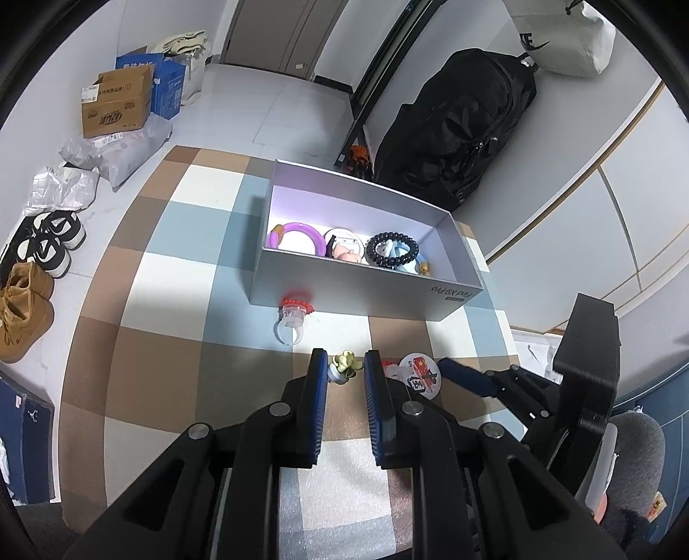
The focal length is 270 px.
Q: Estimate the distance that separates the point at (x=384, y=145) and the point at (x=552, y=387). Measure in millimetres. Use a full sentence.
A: Between the point at (x=384, y=145) and the point at (x=552, y=387), the distance is 638 millimetres.
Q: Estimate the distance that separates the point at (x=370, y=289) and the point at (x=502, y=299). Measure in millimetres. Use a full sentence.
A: Between the point at (x=370, y=289) and the point at (x=502, y=299), the distance is 618 millimetres.
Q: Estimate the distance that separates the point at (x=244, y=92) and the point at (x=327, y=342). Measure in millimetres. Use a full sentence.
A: Between the point at (x=244, y=92) and the point at (x=327, y=342), the distance is 1755 millimetres.
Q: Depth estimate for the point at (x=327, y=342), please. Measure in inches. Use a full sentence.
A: The distance from the camera to the point at (x=327, y=342) is 7.7 inches.
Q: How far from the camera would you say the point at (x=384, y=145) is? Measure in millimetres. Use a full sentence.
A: The range from the camera to the point at (x=384, y=145) is 599 millimetres.
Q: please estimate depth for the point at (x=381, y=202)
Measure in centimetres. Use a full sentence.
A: The camera is separated from the point at (x=381, y=202) by 23.6 centimetres.
